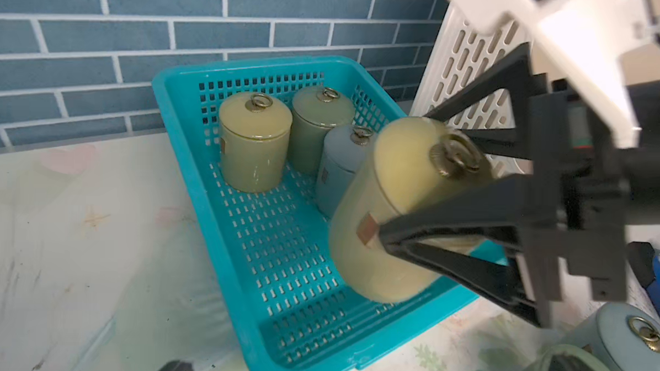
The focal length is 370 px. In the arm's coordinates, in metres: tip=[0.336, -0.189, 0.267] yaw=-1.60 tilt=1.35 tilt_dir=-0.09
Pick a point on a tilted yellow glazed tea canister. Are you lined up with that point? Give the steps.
Tilted yellow glazed tea canister: pixel (399, 200)
Going straight down, the gripper lands: below the picture
Offset right in the picture ≈ 0.019 m
Offset up in the picture ≈ 0.078 m
Picture right, in the arm's axes = (cos(yaw), sin(yaw)) = (cos(-1.60), sin(-1.60)) = (-0.029, -1.000)
Picture up, in the arm's axes = (-sin(yaw), cos(yaw)) = (1.000, -0.029)
Move = offset right * picture right + offset up * picture up = 0.019 * (-0.029, -1.000) + 0.078 * (1.000, -0.029) = (0.077, -0.021) m
New position = tip + move = (0.336, -0.189) + (0.077, -0.021) = (0.413, -0.210) m
Distance to move = sqrt(0.077^2 + (-0.021)^2) = 0.080 m
Lined up (within 0.02 m)? 0.080 >= 0.02, so no
